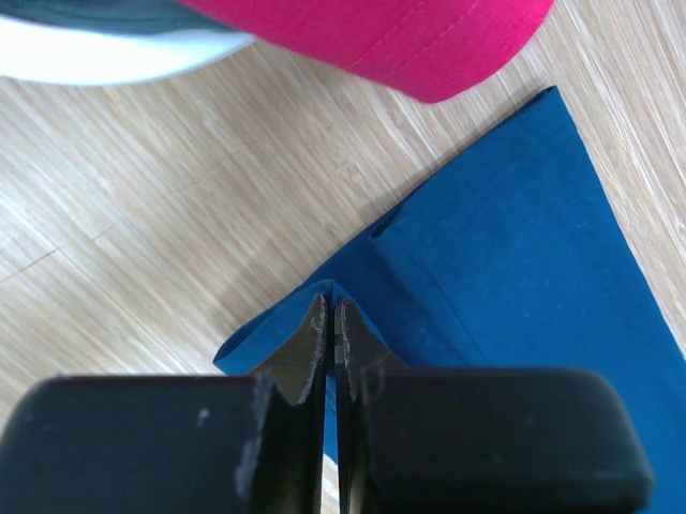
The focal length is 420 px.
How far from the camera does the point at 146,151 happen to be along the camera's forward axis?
0.176 meters

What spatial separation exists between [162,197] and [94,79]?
3.61 inches

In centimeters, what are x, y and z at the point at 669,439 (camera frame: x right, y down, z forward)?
(22.0, 12.2, 28.2)

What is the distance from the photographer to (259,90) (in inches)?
7.18

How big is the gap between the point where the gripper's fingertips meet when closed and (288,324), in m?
0.056

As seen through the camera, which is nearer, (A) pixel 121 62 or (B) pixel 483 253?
(A) pixel 121 62

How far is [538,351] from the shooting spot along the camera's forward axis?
0.241m

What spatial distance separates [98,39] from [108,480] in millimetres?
96

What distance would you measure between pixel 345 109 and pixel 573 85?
4.88 inches

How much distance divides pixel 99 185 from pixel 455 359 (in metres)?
0.192

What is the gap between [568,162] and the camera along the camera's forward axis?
0.734 feet

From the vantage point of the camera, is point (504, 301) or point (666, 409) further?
point (666, 409)

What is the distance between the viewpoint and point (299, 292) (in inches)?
7.86

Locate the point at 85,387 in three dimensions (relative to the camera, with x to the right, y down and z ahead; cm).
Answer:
(-2.1, 1.0, 3.3)

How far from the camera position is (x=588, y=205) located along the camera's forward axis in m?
0.232

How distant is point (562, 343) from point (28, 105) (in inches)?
11.29

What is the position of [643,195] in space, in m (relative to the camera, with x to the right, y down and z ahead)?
(0.174, -0.037, 0.241)

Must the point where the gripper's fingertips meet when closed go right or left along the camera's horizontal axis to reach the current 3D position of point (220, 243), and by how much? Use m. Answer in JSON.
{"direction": "left", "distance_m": 0.053}

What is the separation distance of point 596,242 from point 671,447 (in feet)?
0.542

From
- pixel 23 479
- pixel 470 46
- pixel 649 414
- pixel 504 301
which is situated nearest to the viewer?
pixel 23 479

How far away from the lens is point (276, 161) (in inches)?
7.47

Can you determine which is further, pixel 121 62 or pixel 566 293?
pixel 566 293

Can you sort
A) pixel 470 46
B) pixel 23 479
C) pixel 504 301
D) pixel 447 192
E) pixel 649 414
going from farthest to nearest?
1. pixel 649 414
2. pixel 504 301
3. pixel 447 192
4. pixel 470 46
5. pixel 23 479

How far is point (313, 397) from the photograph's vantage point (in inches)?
2.74

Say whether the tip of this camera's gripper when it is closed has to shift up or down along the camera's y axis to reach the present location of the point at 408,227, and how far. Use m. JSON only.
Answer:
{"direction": "up", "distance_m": 0.034}

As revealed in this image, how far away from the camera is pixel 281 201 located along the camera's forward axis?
0.194m

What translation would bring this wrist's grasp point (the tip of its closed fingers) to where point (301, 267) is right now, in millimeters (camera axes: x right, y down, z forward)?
(-17, -15, 52)
